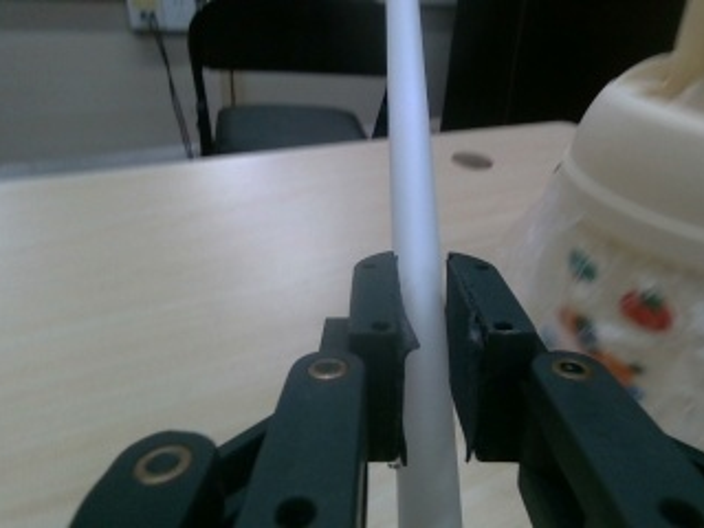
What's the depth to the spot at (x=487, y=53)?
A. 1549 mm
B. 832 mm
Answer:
A.
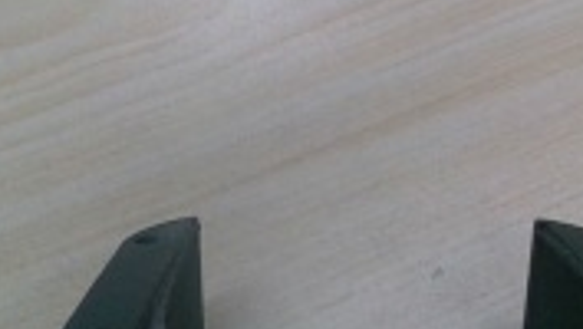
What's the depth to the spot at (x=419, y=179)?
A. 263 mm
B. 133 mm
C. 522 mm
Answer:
B.
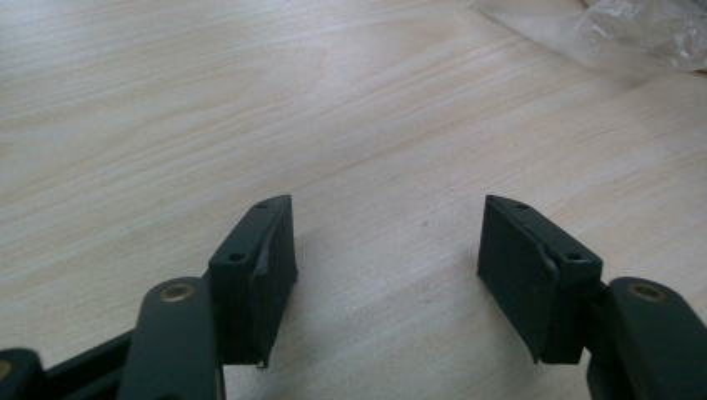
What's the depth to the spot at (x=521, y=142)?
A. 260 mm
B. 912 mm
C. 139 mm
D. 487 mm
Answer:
C.
